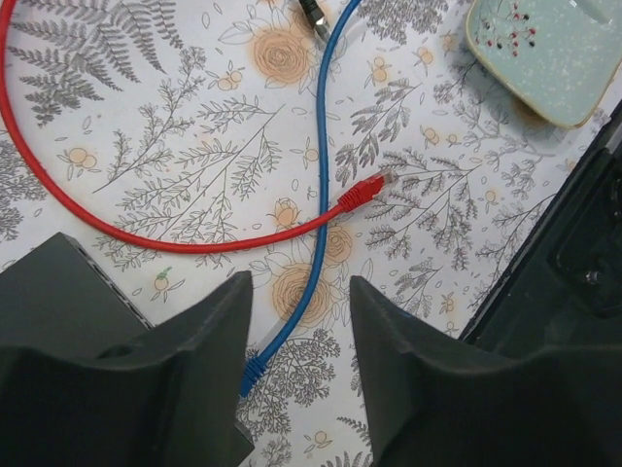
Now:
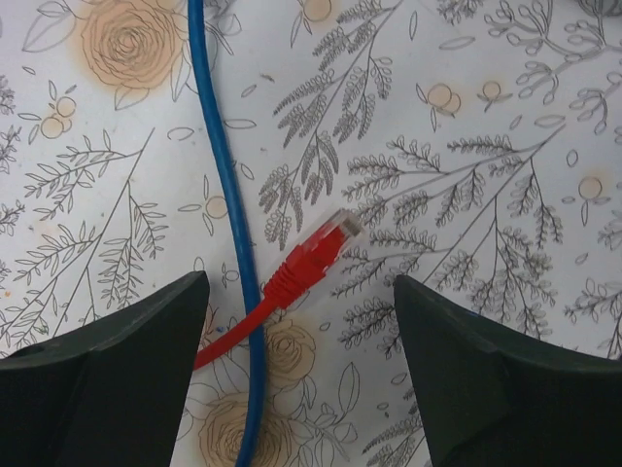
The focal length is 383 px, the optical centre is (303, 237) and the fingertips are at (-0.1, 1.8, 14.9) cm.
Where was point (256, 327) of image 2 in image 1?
[325, 222]
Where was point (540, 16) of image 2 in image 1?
[475, 113]
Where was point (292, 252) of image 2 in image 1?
[357, 183]
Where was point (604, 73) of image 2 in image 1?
[498, 146]
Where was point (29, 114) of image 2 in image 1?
[212, 73]
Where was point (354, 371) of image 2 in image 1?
[370, 263]
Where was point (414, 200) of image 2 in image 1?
[412, 180]
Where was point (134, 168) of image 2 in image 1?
[269, 121]
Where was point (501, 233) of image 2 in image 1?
[450, 207]
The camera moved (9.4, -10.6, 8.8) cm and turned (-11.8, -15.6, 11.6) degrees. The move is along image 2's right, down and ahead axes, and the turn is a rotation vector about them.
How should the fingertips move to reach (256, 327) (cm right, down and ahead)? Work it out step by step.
Same point in image 1: (325, 222)
Lens distortion: small
With the camera's turn undone = (325, 222) rotated by (11.8, 15.6, -11.6) degrees = (424, 122)
Parallax in y = 122 − 327 = -205 px
Pixels from centre = 122 − 237 = -115 px
Depth = (focal length × move down − pixels from centre × move ahead) / parallax = (383 × (-10.6) − (-115) × 8.8) / (-205) = (-4059.8 − (-1012)) / (-205) = -3047.8 / (-205) = 14.9 cm
Right of the camera = (x − centre x) × depth / focal length = (256 − 303) × 14.9 / 383 = -1.8 cm
Down from the camera = (y − centre y) × depth / focal length = (327 − 237) × 14.9 / 383 = 3.5 cm
Offset = (right, down, depth) − fingertips = (-1.8, 3.5, 14.9) − (-0.1, 1.8, 14.9) = (-1.7, 1.7, 0.0) cm
Between the fingers? maybe
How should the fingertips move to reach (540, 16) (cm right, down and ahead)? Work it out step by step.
Same point in image 1: (475, 113)
Lens distortion: small
With the camera's turn undone = (475, 113) rotated by (11.8, 15.6, -11.6) degrees = (604, -73)
Parallax in y = -73 − 16 = -89 px
Pixels from centre = -73 − 237 = -310 px
Depth = (focal length × move down − pixels from centre × move ahead) / parallax = (383 × (-10.6) − (-310) × 8.8) / (-89) = (-4059.8 − (-2728)) / (-89) = -1331.8 / (-89) = 15.0 cm
Right of the camera ≈ 9.5 cm
Down from the camera ≈ -8.8 cm
Offset = (right, down, depth) − fingertips = (9.5, -8.8, 15.0) − (-0.1, 1.8, 14.9) = (9.6, -10.6, 0.1) cm
Between the fingers? no
